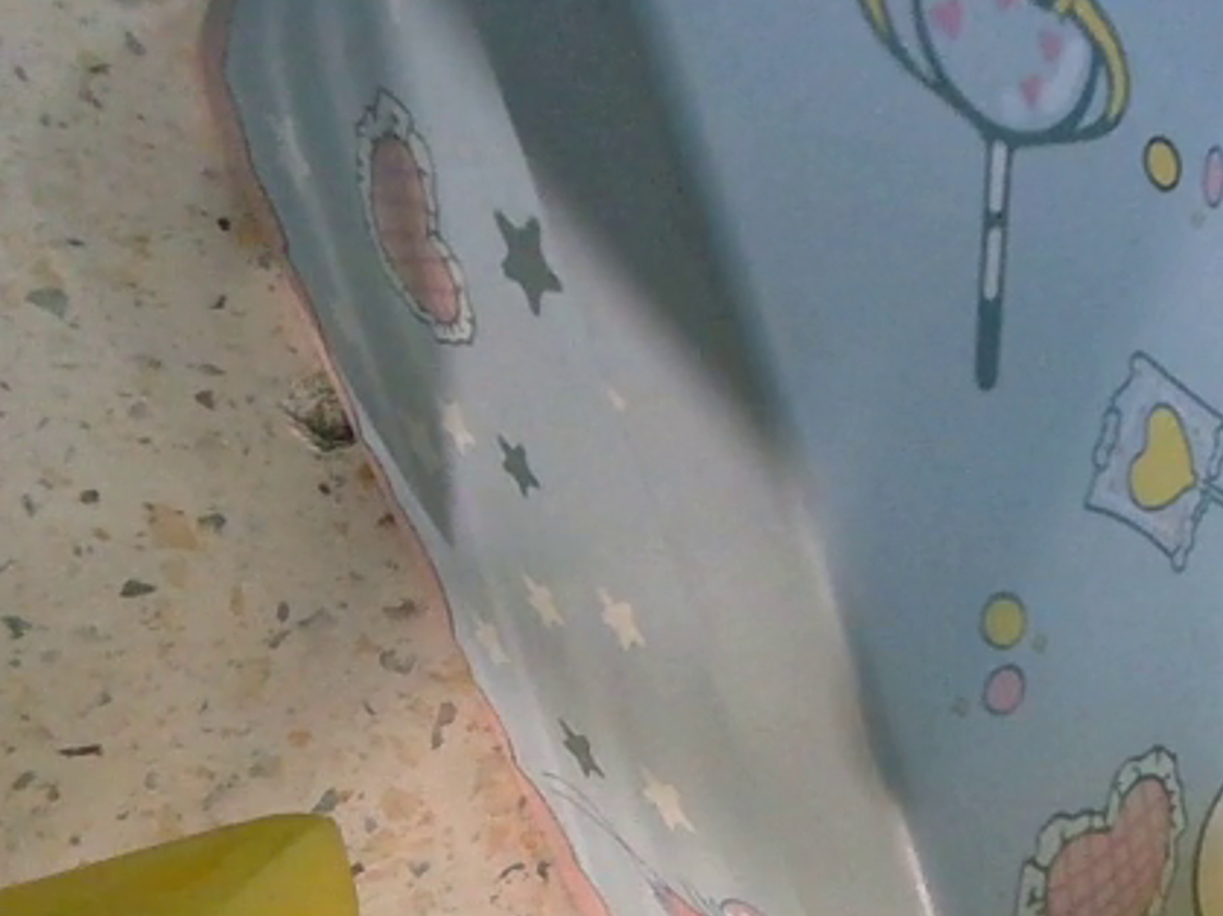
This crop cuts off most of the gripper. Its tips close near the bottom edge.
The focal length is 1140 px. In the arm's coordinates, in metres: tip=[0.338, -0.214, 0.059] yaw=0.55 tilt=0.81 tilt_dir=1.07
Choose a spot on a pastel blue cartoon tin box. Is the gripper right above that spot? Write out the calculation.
Pastel blue cartoon tin box: pixel (1008, 301)
Where the gripper would land: (794, 879)
Error right in the image ≈ -0.010 m (as if seen from straight overhead; perspective puts the point's pixel right of the landing spot)
Error up in the image ≈ 0.046 m
Image right, in the arm's axes = (cos(yaw), sin(yaw)) = (cos(0.55), sin(0.55)) = (0.853, 0.523)
Image up, in the arm's axes = (-sin(yaw), cos(yaw)) = (-0.523, 0.853)
Move = error right × image right + error up × image up = -0.010 × (0.853, 0.523) + 0.046 × (-0.523, 0.853) = (-0.033, 0.034) m
Goal = tip + move = (0.338, -0.214) + (-0.033, 0.034) = (0.305, -0.180) m
Distance to move = √((-0.033)² + 0.034²) = 0.047 m
Lined up (within 0.02 m)? 0.047 ≥ 0.02, so no
